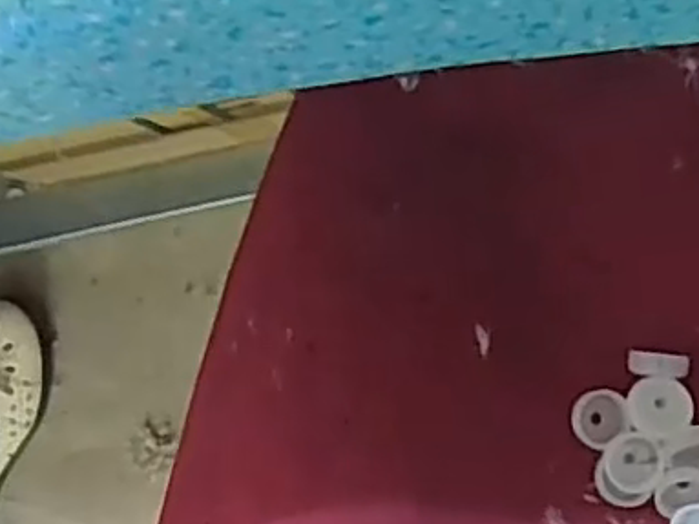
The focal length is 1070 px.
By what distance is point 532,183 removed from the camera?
0.301m

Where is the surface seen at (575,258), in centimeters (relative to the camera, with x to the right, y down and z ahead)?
(6.4, -0.1, 29.9)

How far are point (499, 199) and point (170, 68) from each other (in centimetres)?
16.2

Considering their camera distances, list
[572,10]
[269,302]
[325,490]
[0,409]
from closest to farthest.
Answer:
[572,10] < [325,490] < [269,302] < [0,409]

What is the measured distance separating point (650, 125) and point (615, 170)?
0.051ft

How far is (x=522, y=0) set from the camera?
0.473 ft

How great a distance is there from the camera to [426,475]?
287 millimetres

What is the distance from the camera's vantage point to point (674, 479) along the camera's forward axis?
0.288m

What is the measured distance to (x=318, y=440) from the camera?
287 mm

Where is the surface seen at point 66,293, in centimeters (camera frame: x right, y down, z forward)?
(-25.2, 2.8, 97.3)

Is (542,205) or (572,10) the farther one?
(542,205)

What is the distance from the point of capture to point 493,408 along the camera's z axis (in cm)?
29.4

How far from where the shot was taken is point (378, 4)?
0.474 ft

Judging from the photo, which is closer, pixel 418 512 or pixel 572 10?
pixel 572 10

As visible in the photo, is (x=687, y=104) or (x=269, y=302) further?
(x=269, y=302)

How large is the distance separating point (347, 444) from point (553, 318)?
68 mm

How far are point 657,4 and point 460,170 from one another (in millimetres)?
160

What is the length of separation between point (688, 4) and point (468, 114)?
16.0cm

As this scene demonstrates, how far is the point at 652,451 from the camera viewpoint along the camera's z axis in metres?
0.288

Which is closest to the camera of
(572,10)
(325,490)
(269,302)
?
(572,10)

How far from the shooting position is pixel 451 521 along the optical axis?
0.286 meters

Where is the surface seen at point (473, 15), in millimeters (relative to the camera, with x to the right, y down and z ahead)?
(17, -34, 147)
